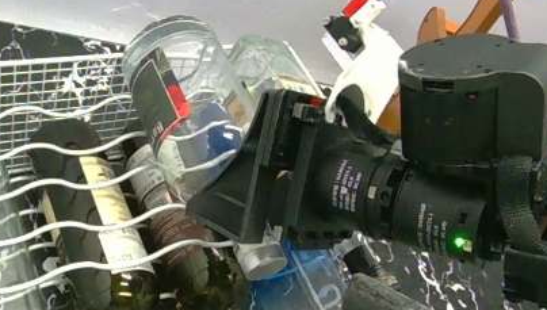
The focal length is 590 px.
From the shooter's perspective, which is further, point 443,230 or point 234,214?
point 234,214

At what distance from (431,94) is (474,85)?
1.9 centimetres

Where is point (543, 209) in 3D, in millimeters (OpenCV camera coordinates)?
(129, 27, 308)

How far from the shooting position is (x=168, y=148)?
17.84 inches

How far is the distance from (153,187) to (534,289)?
0.338 meters

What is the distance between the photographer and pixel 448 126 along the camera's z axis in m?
0.299

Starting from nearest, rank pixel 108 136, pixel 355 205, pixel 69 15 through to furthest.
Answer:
pixel 355 205, pixel 108 136, pixel 69 15

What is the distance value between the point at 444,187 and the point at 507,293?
0.198ft

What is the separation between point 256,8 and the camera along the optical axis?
790mm

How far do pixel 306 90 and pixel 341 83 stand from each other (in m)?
0.166

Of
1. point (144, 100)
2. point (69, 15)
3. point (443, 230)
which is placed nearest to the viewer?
point (443, 230)

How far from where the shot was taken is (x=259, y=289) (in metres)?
0.558

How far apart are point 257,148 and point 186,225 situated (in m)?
0.170

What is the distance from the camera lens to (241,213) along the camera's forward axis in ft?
1.270

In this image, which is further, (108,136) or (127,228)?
(108,136)

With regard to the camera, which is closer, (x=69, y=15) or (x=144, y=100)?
(x=144, y=100)

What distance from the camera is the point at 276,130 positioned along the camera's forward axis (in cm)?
36.4

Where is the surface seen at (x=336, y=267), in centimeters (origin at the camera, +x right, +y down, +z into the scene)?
(5.5, 10.2, 54.1)

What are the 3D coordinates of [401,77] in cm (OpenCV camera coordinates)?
(6.1, -3.7, 30.5)

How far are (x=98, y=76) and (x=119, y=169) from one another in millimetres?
172

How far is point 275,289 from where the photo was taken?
546 millimetres

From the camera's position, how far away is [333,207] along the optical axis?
14.44 inches

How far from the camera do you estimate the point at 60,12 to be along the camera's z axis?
29.32 inches
